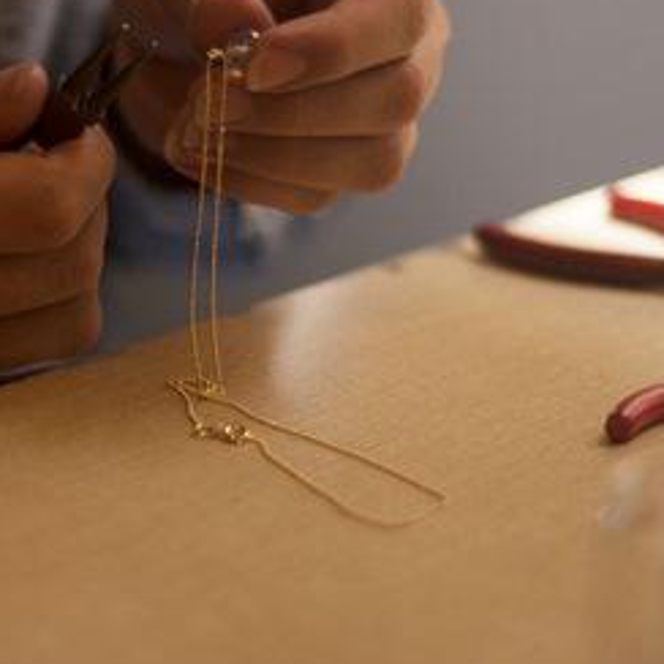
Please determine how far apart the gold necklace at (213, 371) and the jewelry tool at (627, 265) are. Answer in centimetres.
14.4 centimetres
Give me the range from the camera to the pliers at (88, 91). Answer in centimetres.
57.7 centimetres
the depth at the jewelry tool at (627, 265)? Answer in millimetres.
626 millimetres
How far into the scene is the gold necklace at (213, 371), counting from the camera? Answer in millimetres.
581 millimetres
